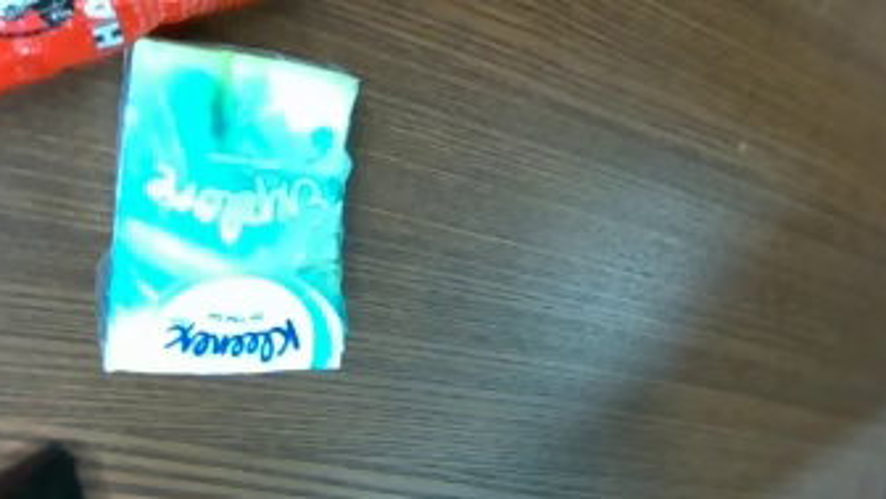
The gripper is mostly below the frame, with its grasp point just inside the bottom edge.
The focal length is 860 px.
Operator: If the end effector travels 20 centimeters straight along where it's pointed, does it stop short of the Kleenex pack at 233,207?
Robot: No.
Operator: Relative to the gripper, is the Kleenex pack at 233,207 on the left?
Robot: Yes.
